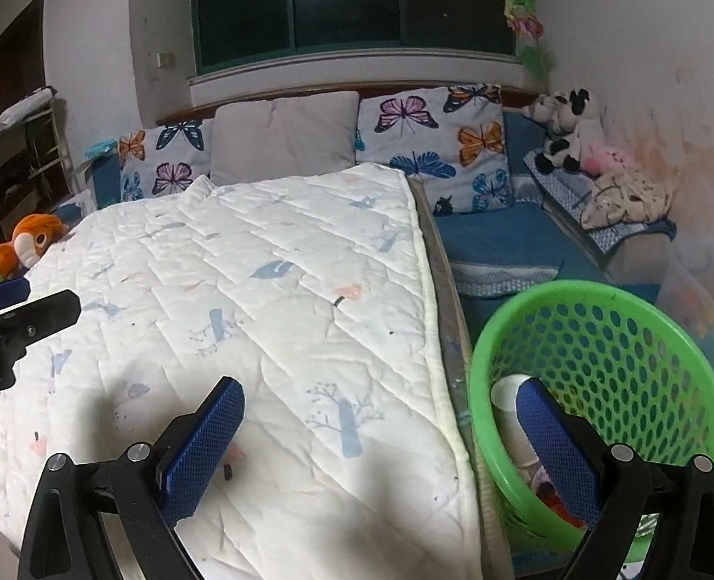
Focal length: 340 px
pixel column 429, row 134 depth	1075 millimeters
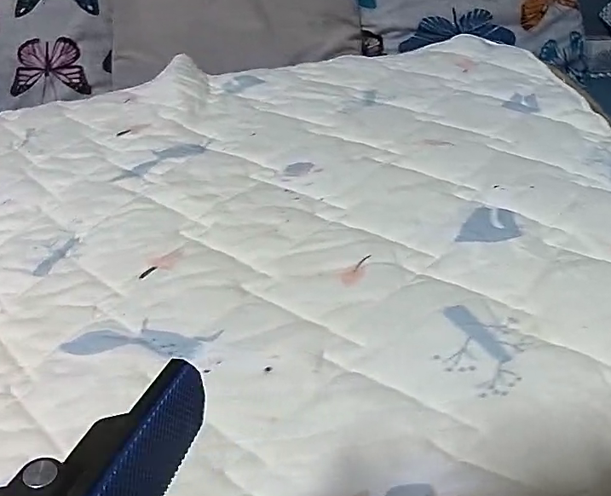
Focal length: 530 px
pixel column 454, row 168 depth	386 millimeters
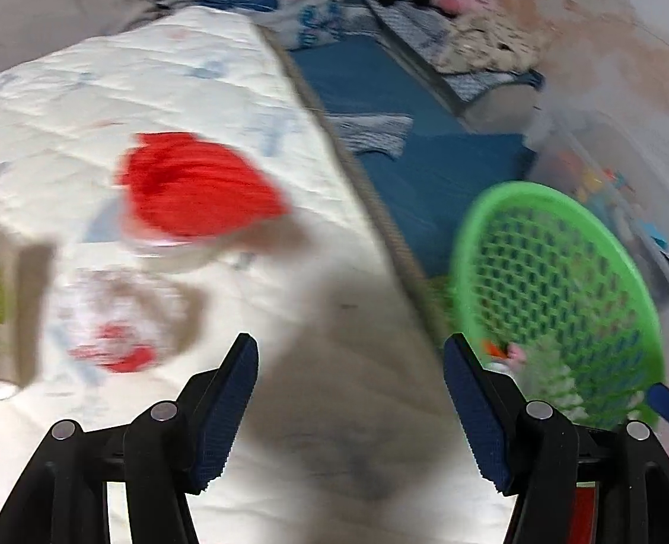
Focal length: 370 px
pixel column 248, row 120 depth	281 millimeters
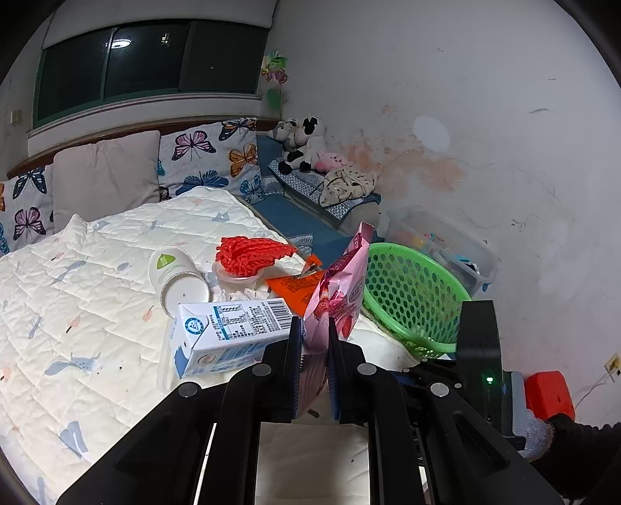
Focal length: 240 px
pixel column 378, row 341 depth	289 millimeters
